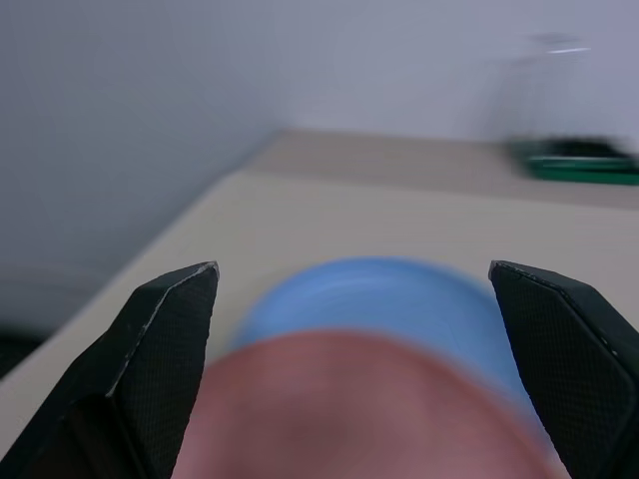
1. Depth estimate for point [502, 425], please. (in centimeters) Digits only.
16.5
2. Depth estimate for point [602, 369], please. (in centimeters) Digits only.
6.2
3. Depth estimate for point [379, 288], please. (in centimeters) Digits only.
30.2
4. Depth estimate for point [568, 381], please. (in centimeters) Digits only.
7.0
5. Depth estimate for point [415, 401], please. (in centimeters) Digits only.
18.7
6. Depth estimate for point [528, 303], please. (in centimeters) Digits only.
8.4
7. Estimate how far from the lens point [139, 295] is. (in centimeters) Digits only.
7.3
